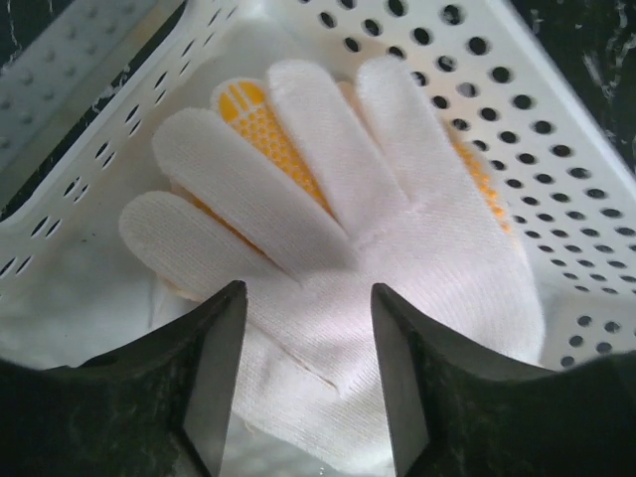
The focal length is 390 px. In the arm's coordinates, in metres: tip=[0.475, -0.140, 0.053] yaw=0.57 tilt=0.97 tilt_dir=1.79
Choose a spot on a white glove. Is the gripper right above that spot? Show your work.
White glove: at (397, 249)
Going straight down, the gripper lands at: (297, 288)
Gap right in the image ≈ 0.036 m
Gap up in the image ≈ 0.015 m
Image right, in the arm's axes = (cos(yaw), sin(yaw)) = (cos(0.57), sin(0.57)) = (0.842, 0.540)
Image up, in the arm's axes = (-sin(yaw), cos(yaw)) = (-0.540, 0.842)
Move = gap right · image right + gap up · image up = 0.036 · (0.842, 0.540) + 0.015 · (-0.540, 0.842) = (0.022, 0.032) m
Goal = tip + move = (0.475, -0.140) + (0.022, 0.032) = (0.497, -0.108) m
Distance to move = √(0.022² + 0.032²) = 0.039 m
Lined up (within 0.02 m)? 0.039 ≥ 0.02, so no
